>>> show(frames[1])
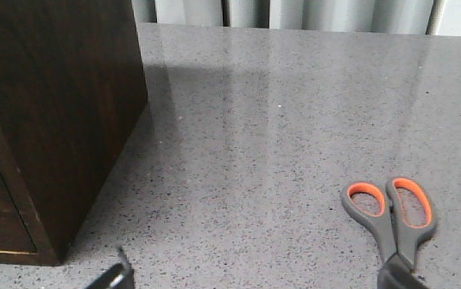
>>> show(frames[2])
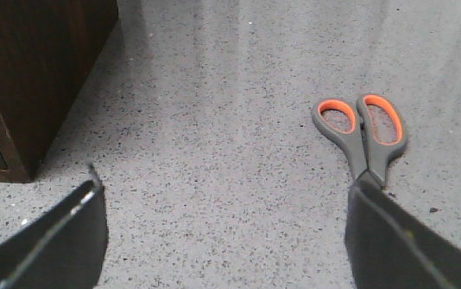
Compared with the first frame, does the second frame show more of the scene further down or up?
Down.
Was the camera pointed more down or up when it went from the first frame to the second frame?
Down.
